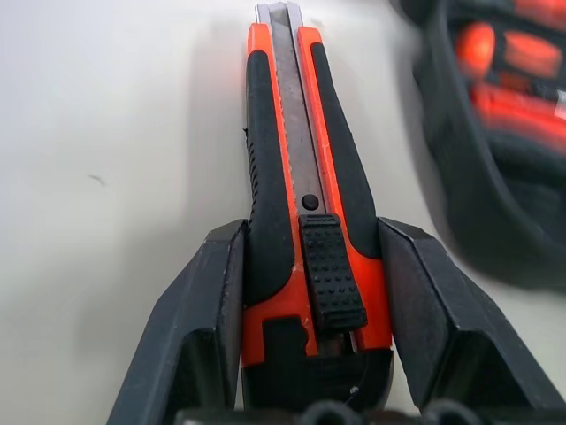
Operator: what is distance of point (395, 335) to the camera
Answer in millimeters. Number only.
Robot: 82
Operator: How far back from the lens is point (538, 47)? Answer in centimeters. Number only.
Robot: 16.3
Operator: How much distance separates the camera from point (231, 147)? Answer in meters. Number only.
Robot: 0.126
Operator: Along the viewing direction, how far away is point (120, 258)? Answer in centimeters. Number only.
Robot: 9.9
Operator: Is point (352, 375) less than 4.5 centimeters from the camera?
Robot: no
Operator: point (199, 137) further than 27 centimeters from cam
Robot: no
